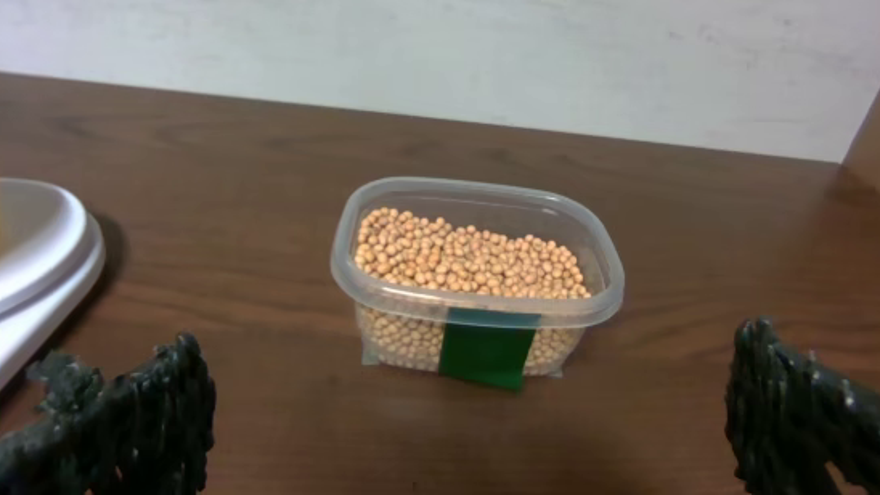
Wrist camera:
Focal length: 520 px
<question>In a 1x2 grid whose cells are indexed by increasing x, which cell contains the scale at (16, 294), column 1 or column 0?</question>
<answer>Column 0.</answer>
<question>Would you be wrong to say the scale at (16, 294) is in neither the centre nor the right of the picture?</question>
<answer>No.</answer>
